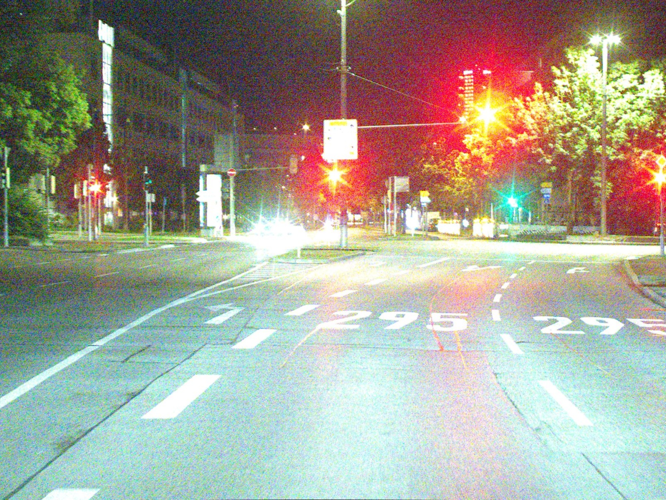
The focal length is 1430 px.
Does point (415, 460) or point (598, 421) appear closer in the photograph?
point (415, 460)

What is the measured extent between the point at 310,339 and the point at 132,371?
14.7 feet

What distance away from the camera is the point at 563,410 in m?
11.9

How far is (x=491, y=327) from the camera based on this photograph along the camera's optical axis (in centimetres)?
2095

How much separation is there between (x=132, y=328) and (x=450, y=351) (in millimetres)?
4463

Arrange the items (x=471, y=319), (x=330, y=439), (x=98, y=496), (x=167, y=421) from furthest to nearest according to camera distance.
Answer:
(x=471, y=319), (x=167, y=421), (x=330, y=439), (x=98, y=496)

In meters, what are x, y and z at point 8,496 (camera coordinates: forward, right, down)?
(7.85, -1.79, 1.35)

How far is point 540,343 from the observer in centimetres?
1866

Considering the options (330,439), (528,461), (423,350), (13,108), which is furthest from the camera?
(13,108)

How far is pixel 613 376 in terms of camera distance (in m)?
14.6

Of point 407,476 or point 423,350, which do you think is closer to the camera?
point 407,476

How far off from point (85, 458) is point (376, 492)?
7.07 ft

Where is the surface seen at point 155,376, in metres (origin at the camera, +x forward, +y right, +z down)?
(13.77, -1.72, 1.21)

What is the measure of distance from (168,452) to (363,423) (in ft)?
6.45

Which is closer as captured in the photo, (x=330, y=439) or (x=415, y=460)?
(x=415, y=460)

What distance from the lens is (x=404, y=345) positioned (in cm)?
1784

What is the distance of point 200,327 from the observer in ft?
64.1

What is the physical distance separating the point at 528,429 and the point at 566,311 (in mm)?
15158

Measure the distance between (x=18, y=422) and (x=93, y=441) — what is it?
3.35 feet

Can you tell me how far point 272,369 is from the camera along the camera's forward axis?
14.6 metres

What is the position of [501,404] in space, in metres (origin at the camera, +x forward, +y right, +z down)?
(12.31, 1.45, 1.32)

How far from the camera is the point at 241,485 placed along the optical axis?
8.33 m

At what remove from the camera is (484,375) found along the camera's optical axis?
1477cm
